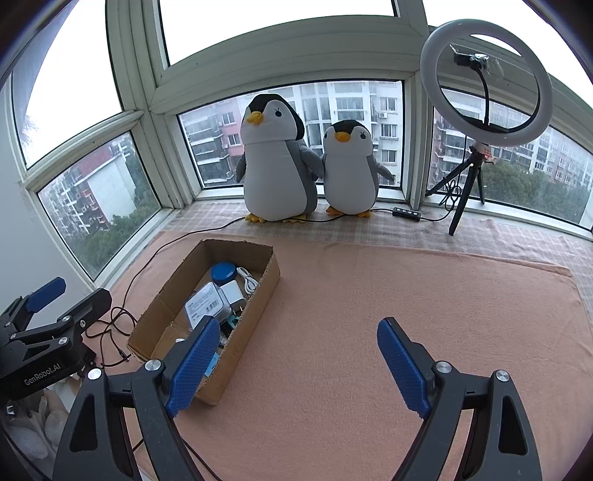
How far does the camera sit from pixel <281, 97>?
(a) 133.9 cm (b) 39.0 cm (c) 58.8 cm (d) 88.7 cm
(b)
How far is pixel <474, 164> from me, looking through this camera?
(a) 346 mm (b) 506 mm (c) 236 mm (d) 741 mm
(a)
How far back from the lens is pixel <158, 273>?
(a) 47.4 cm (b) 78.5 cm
(a)
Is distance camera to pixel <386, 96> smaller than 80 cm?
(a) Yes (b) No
(a)
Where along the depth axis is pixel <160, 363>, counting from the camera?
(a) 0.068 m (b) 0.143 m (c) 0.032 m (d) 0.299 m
(a)
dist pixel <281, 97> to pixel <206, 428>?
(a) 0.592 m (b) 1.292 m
(a)
